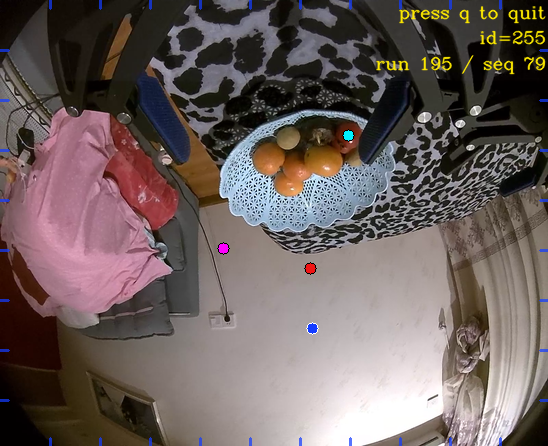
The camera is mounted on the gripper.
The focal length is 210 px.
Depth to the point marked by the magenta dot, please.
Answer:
1.382 metres
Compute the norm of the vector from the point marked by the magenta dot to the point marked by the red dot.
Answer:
0.585 metres
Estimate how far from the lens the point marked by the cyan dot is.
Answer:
0.198 metres
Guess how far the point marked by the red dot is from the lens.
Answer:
1.241 metres
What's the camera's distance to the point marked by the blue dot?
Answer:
1.094 metres
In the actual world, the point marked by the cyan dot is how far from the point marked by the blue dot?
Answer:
1.153 metres
